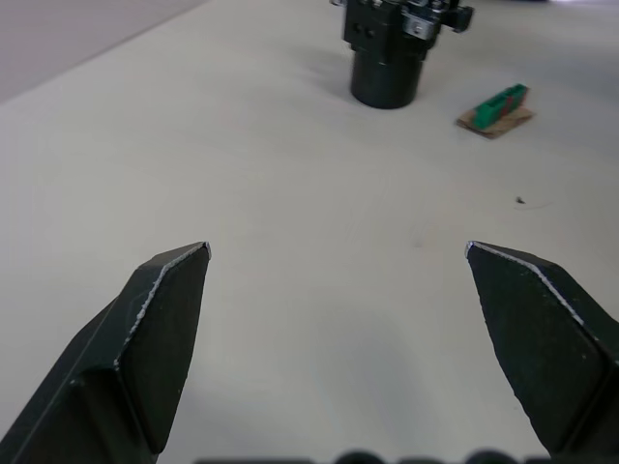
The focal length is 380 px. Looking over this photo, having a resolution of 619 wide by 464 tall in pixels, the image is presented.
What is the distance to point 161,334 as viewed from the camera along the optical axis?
0.226 ft

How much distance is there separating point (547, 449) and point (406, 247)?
0.11 metres

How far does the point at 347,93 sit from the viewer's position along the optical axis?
0.876 feet

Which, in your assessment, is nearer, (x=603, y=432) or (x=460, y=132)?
(x=603, y=432)

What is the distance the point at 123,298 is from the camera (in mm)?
68

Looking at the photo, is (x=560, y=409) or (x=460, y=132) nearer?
(x=560, y=409)

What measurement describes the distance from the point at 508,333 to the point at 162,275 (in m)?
0.07

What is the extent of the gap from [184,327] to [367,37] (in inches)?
8.51

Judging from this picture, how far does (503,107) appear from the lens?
0.821ft

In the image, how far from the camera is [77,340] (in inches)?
2.46

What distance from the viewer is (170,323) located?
7.3cm

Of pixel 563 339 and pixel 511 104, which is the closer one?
pixel 563 339

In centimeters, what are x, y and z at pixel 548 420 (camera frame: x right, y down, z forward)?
(4.4, 3.5, 6.9)

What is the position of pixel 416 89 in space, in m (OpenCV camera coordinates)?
(0.074, -0.098, 0.261)

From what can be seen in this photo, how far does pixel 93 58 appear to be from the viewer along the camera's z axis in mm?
273

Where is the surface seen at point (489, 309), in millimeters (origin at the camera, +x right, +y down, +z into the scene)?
(43, 19, 89)

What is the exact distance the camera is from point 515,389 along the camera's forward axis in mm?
78

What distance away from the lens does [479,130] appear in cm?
25.1

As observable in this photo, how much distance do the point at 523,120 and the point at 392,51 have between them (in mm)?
107

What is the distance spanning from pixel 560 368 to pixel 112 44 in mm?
339
